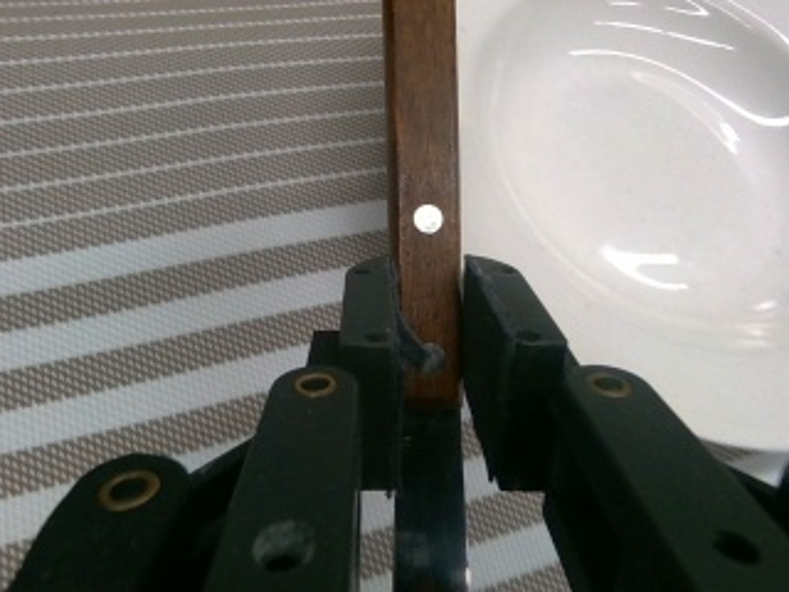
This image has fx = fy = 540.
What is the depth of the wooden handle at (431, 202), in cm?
10.5
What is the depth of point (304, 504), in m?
0.053
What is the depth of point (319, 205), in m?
0.186
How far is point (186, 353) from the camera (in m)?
0.161
